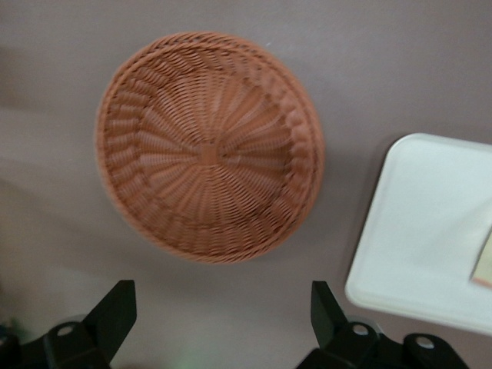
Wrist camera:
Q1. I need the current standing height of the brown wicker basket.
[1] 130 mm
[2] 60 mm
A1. [2]

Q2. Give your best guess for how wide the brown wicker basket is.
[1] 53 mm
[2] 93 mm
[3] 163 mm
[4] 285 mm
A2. [4]

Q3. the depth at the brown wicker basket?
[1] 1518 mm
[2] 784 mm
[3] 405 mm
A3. [3]

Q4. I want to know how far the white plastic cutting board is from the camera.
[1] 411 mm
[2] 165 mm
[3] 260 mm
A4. [1]

